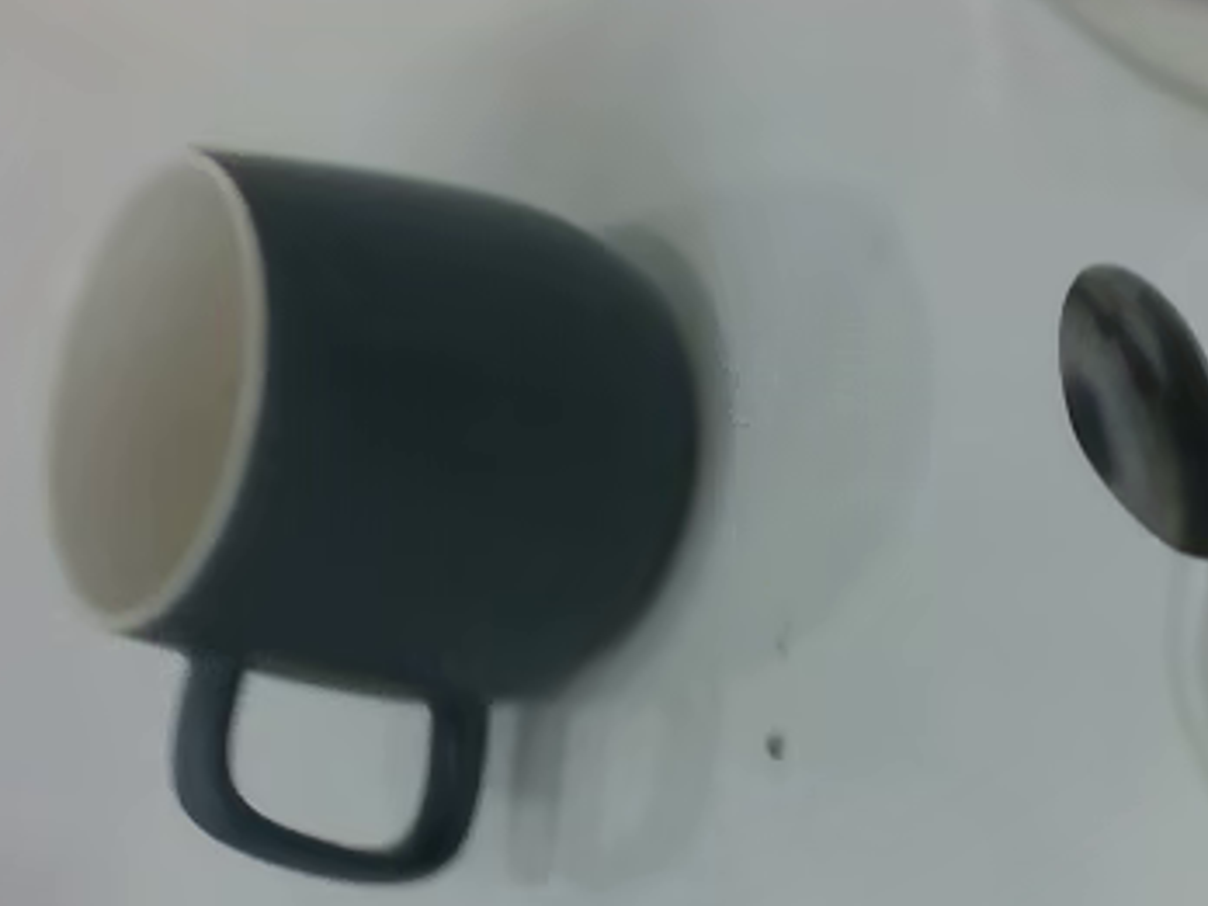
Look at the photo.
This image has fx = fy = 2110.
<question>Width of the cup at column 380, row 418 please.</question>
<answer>The width across the cup at column 380, row 418 works out to 10.8 centimetres.</answer>
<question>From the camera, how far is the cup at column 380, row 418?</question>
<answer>Measured from the camera, the cup at column 380, row 418 is 32.6 centimetres away.</answer>
